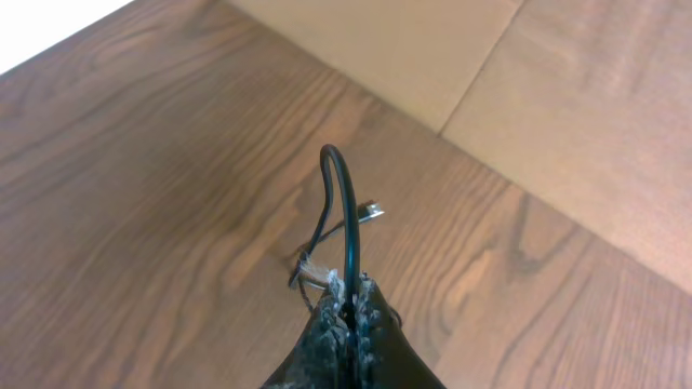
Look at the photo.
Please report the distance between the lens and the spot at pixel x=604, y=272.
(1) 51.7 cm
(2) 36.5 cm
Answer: (2)
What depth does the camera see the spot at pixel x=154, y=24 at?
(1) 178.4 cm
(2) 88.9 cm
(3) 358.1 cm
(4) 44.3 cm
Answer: (4)
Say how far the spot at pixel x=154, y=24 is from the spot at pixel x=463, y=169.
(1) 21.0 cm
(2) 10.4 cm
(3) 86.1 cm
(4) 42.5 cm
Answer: (4)
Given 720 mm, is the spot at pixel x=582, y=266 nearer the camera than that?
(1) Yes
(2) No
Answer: (1)
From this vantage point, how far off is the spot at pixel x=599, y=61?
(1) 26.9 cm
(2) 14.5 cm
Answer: (1)
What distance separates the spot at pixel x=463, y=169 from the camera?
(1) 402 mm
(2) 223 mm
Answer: (1)
